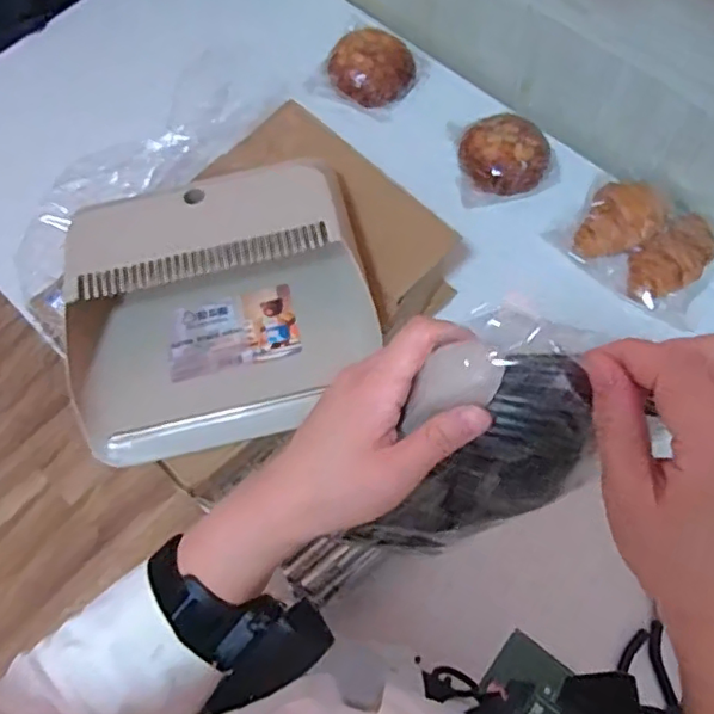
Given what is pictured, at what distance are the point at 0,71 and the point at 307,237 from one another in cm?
63.0

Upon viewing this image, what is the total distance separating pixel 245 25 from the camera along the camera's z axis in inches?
39.62

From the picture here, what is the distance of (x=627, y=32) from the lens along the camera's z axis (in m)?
0.678

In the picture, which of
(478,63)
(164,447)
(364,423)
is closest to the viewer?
(364,423)

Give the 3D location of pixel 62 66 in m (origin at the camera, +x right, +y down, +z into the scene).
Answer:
(-0.418, -0.413, 0.970)

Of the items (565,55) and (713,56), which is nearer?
(713,56)

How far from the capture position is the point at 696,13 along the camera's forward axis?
62.7 cm

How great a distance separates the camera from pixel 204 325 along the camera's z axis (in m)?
0.637

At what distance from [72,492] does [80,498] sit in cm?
2.3

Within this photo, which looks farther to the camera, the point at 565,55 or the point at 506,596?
the point at 565,55

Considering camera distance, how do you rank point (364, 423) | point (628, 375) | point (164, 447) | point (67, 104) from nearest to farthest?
point (628, 375), point (364, 423), point (164, 447), point (67, 104)

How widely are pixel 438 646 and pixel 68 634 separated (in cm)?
37.8

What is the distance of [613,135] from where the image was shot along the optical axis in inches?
30.70

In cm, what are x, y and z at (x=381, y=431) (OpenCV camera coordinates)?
(1.2, 3.5, 32.4)

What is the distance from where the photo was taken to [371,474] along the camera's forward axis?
0.321m

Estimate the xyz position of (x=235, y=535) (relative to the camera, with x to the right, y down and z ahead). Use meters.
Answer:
(-0.060, 0.088, 0.337)

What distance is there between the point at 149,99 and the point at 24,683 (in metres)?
0.875

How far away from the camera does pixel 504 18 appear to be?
30.71 inches

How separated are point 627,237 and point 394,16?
1.490 ft

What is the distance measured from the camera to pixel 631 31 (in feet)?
2.216

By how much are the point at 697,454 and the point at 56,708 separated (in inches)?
12.02

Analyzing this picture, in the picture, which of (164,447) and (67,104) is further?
(67,104)

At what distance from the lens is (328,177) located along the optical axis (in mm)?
621
